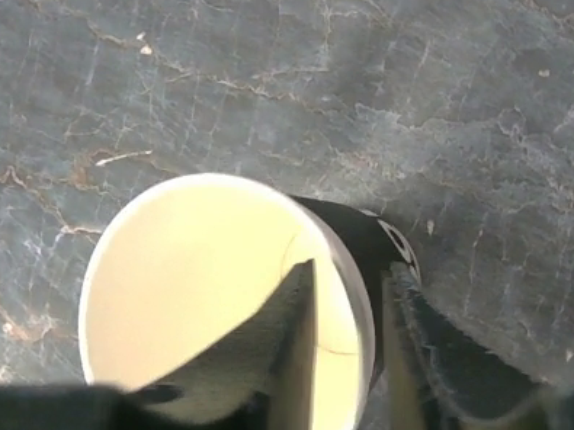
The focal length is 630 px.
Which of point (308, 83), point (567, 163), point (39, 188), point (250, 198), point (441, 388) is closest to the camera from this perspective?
point (441, 388)

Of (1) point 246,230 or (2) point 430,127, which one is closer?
(1) point 246,230

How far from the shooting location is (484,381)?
0.253ft

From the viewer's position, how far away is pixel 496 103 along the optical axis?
0.794ft

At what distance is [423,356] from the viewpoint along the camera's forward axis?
8.7cm

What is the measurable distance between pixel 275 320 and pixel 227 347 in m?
0.013

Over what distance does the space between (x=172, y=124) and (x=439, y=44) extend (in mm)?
132

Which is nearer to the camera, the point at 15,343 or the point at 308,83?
the point at 308,83

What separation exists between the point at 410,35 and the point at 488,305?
4.55 inches

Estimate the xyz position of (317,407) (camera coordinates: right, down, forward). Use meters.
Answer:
(0.008, 0.047, 0.155)

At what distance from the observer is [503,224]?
24.2cm

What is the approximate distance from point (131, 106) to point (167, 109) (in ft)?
0.070

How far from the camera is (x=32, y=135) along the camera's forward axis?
34.4cm

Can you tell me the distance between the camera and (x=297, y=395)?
0.080 meters

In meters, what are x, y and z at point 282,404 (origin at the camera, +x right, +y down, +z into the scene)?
(0.000, 0.021, 0.070)

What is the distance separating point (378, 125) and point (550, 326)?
0.107 meters

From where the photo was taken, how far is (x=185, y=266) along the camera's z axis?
0.189 metres

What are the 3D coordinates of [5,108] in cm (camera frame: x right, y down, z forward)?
(-14.9, -5.7, 35.2)

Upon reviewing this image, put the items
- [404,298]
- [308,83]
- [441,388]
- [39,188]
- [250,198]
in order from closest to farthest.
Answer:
[441,388] < [404,298] < [250,198] < [308,83] < [39,188]

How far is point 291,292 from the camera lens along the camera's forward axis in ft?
0.396

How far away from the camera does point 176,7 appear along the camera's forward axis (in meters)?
0.305
